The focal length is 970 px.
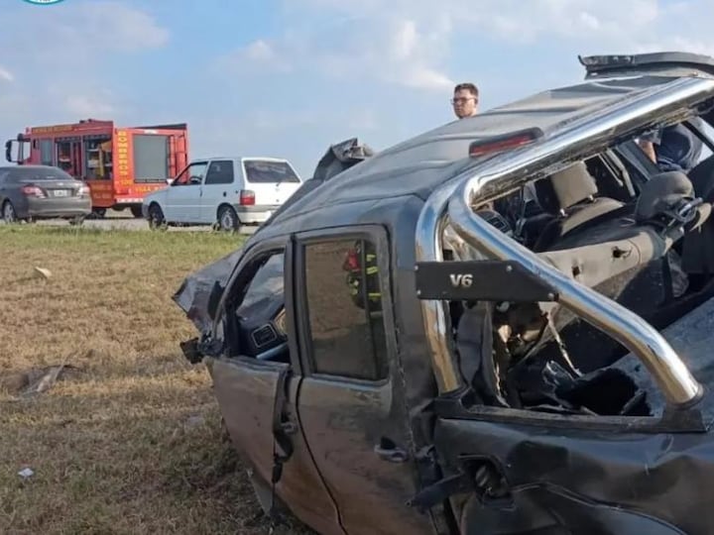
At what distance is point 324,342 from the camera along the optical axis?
3.22 meters

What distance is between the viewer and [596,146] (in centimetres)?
283

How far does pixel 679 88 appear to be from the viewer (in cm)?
297

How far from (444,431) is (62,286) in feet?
29.0

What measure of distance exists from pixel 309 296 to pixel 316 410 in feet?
1.25

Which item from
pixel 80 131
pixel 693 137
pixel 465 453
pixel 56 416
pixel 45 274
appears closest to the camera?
pixel 465 453

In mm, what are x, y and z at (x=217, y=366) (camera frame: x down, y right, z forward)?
(423, -598, 4157)

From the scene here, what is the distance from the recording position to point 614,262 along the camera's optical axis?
3078 mm

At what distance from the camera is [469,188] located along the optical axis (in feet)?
8.35

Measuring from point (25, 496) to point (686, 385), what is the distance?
3.64m

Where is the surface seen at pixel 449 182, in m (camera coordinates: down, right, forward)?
(-0.23, 0.26, 2.68)

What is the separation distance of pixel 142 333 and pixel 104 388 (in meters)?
1.69

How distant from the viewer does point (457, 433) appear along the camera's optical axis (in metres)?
2.52

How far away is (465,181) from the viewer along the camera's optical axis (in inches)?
101

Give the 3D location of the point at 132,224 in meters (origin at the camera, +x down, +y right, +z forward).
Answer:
(-0.95, -4.97, 21.45)

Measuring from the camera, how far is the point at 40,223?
2046 centimetres

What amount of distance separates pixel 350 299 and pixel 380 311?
0.20 m

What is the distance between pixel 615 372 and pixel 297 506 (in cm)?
152

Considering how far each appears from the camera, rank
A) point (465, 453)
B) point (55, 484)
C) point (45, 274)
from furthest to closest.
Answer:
point (45, 274)
point (55, 484)
point (465, 453)

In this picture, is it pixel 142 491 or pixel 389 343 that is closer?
pixel 389 343

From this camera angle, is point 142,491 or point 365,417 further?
point 142,491

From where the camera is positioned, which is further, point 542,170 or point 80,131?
point 80,131

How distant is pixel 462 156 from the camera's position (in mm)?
3021
